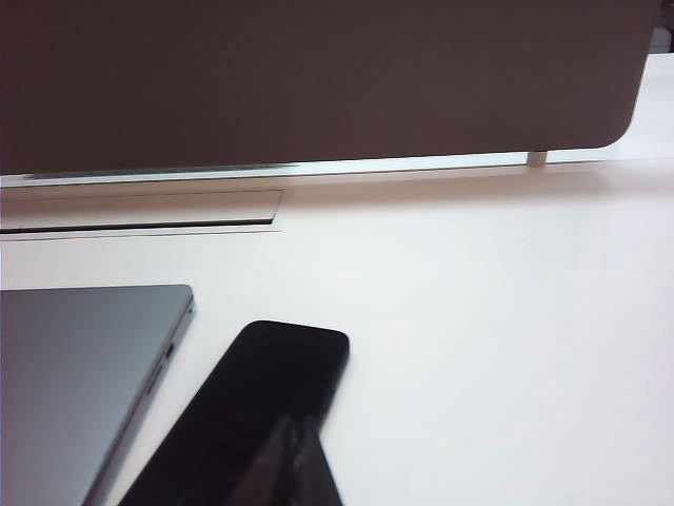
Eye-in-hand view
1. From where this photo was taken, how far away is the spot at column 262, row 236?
49.4 cm
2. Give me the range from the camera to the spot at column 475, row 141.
59.8 cm
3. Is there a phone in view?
yes
